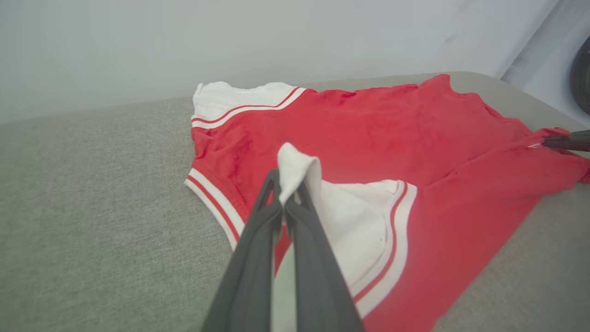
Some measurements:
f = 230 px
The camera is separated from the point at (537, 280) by 0.166 metres.
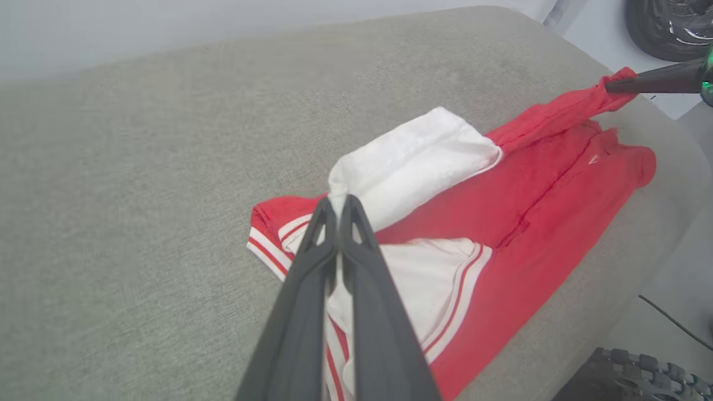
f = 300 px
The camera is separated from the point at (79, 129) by 0.266 metres.
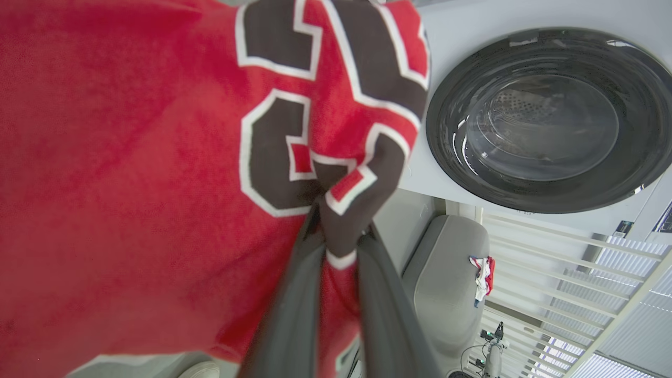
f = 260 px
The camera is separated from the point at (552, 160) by 0.618 metres.
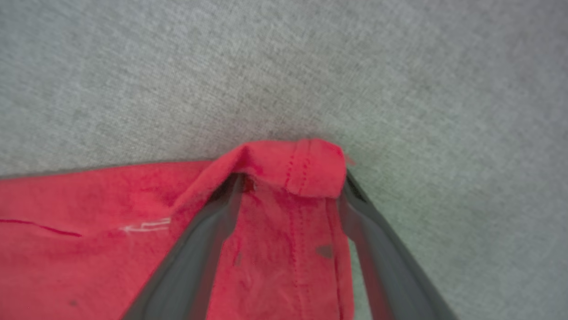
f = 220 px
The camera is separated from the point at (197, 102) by 0.080 metres.
